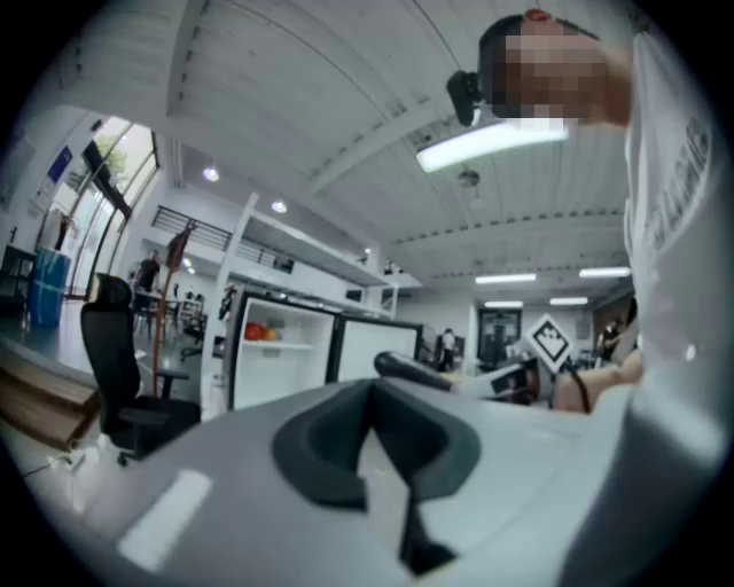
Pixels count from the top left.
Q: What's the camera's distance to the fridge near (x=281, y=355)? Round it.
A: I'd estimate 78 cm.
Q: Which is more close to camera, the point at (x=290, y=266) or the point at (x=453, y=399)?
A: The point at (x=453, y=399) is nearer the lens.
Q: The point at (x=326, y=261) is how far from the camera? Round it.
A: 187 cm or so.
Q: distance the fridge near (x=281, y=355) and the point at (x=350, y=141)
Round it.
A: About 192 cm, straight-line.
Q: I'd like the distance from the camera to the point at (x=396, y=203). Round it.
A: The depth is 223 cm.
